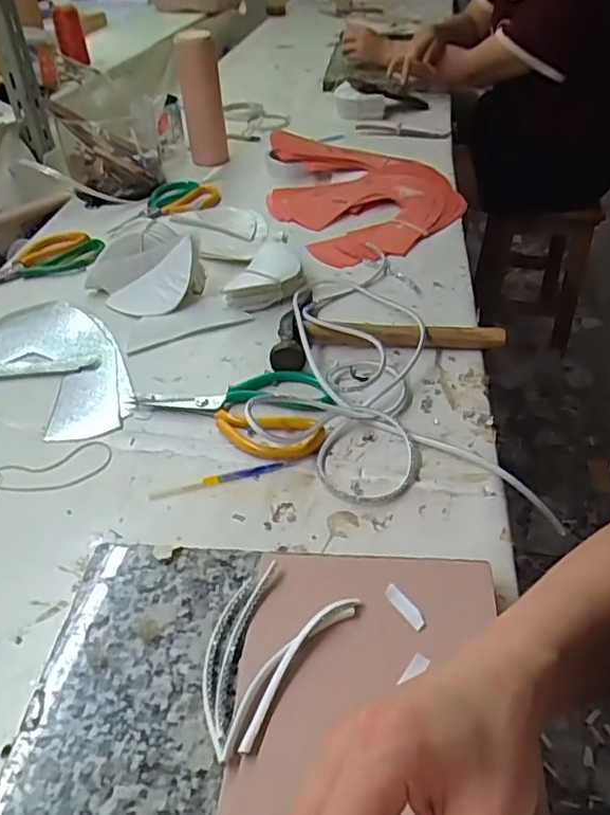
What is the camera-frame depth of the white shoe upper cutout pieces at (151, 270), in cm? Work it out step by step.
Edge pixels: (86, 271), (204, 271)
Physical size parallel to the image plane ≈ 13.5 cm
Size in pixels = 204 - 86 = 118 px
Focal length ≈ 630 px
Depth = focal length * physical size / size in pixels = 630 * 13.5 / 118 = 72.1 cm
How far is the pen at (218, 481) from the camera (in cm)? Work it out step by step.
Edge pixels: (151, 494), (291, 463)
Physical size parallel to the image plane ≈ 12.0 cm
Size in pixels = sqrt((291 - 151)^2 + (494 - 463)^2) = 143 px
Depth = focal length * physical size / size in pixels = 630 * 12.0 / 143 = 52.9 cm
